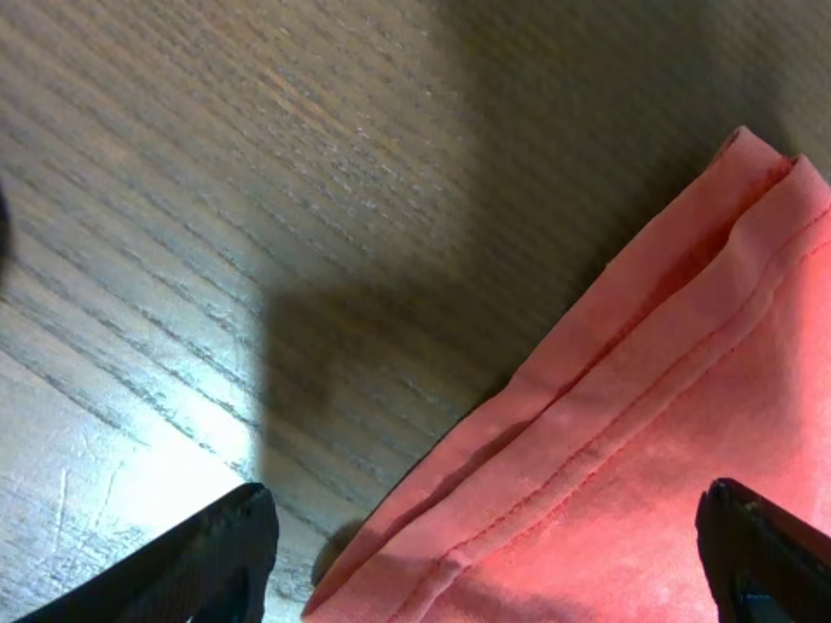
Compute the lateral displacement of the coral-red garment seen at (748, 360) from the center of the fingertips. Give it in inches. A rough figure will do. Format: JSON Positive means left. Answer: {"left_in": -3}
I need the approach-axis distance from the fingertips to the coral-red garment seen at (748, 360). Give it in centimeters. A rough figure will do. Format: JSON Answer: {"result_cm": 5}
